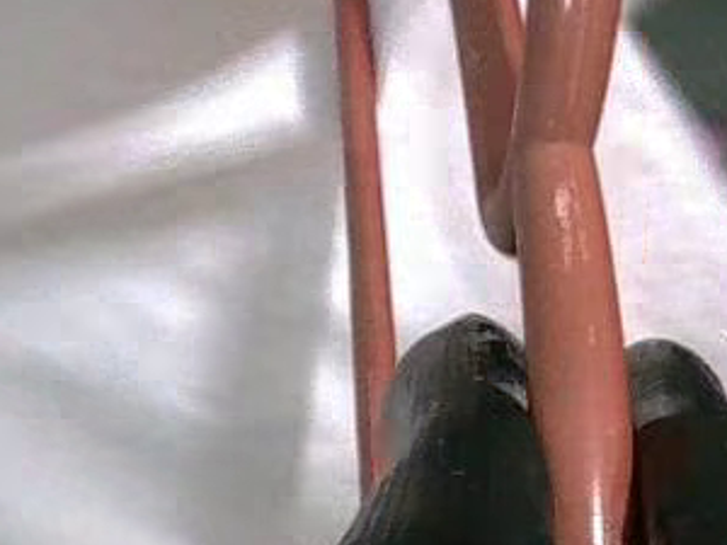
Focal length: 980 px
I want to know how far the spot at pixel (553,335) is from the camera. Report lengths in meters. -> 0.076
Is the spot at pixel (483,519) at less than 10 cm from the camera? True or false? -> True
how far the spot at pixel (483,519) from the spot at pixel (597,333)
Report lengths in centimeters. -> 2.0
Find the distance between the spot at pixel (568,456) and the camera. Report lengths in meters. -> 0.071
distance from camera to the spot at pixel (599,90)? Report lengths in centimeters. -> 8.5
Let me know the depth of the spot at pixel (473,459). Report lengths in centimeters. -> 6.9
